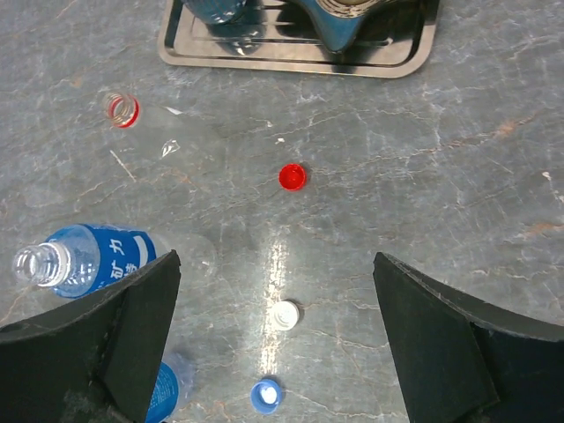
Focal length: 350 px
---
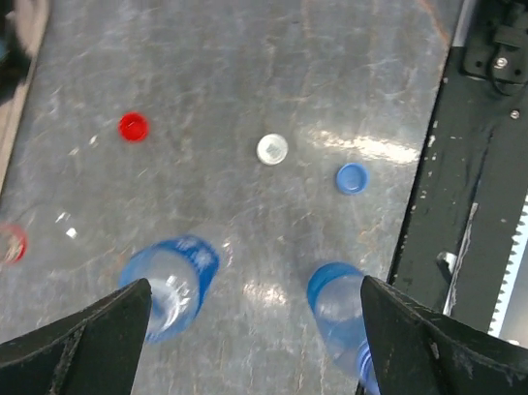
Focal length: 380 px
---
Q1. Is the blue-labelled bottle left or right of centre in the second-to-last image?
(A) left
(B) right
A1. A

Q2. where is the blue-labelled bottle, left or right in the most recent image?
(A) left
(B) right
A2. A

